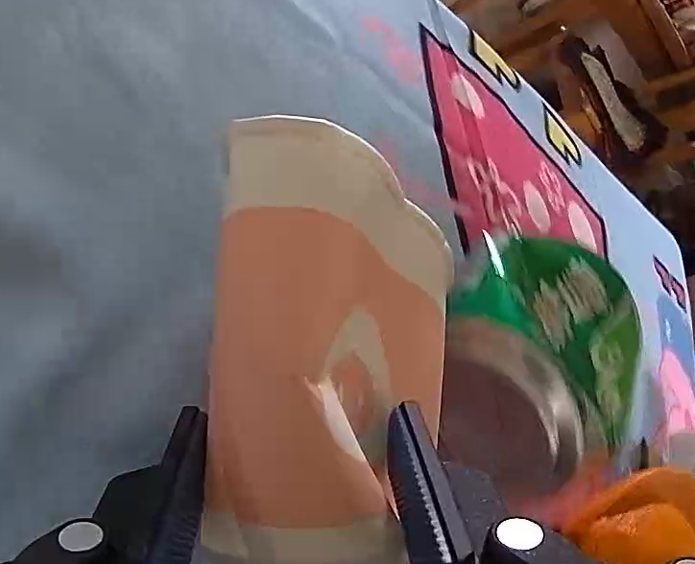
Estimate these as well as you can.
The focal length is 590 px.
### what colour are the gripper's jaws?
black

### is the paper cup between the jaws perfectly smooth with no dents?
no, the paper cup is dented and creased.

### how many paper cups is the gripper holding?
just one

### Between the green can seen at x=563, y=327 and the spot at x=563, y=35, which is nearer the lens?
the green can seen at x=563, y=327

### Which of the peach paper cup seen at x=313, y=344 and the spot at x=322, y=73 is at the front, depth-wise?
the peach paper cup seen at x=313, y=344

